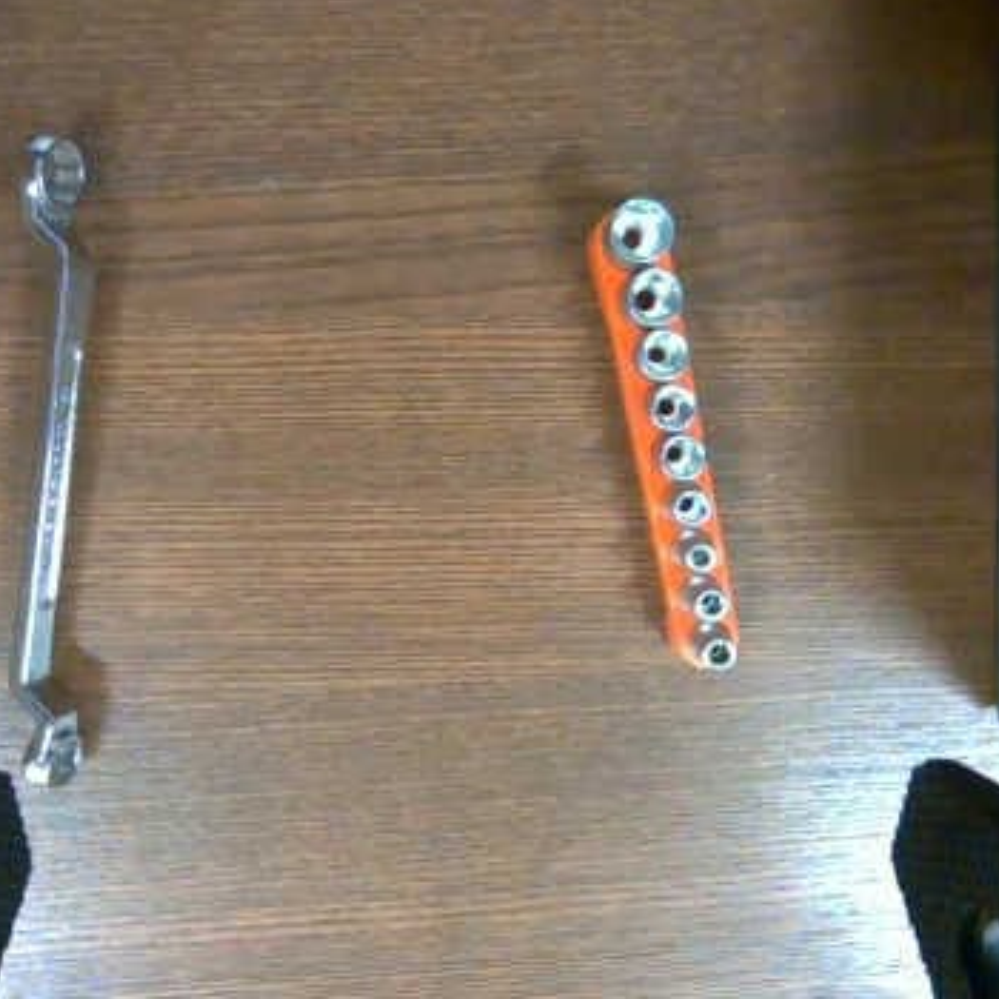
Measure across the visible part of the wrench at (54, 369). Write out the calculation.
True size ≈ 16.2 cm
Edges: (45, 783), (60, 138)
Size in pixels = √((60 - 45)² + (783 - 138)²) = 645 px
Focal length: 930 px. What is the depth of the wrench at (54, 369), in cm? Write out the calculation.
Distance = focal length × true size / size in pixels = 930 × 16.2 / 645 = 23.4 cm
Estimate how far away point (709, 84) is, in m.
0.242
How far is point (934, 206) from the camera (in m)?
0.247
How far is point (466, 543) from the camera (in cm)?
24.9
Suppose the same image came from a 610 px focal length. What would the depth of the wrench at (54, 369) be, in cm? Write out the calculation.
Distance = focal length × true size / size in pixels = 610 × 16.2 / 645 = 15.3 cm
